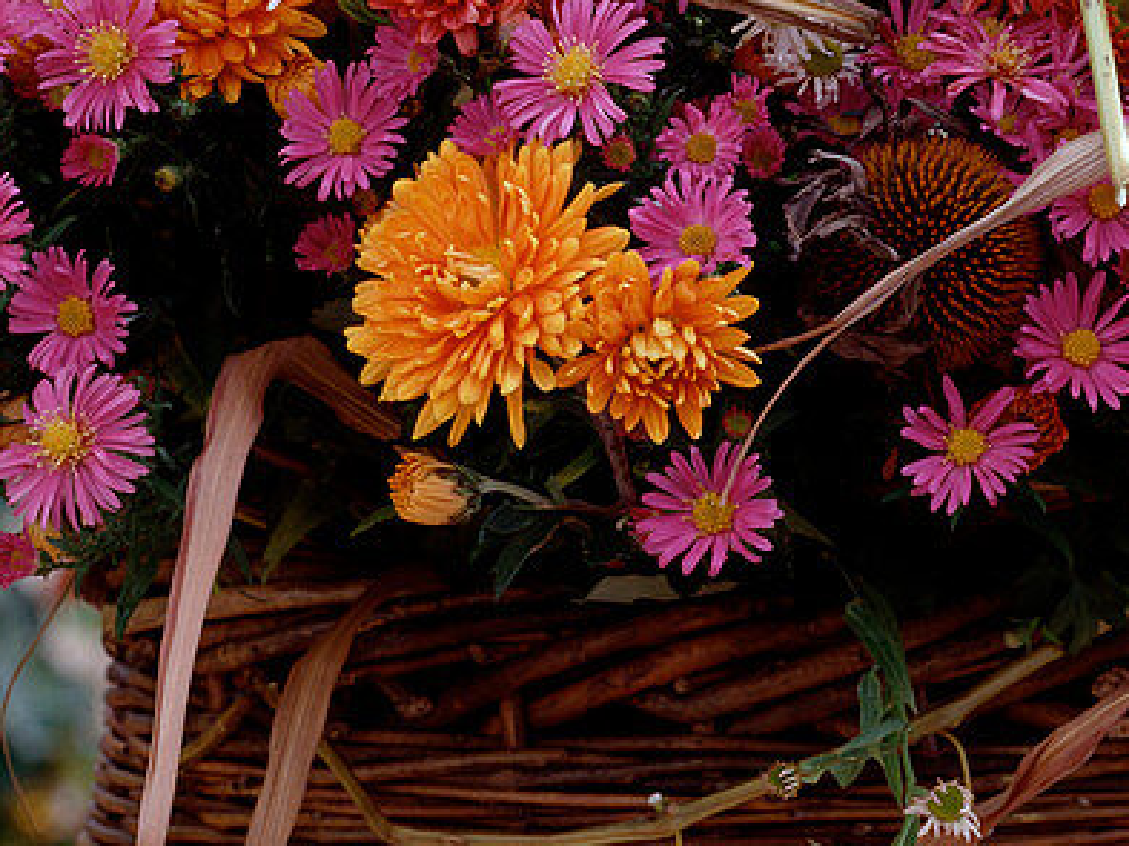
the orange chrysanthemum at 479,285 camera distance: 99.3 centimeters
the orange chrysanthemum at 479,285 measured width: 5.7 centimeters
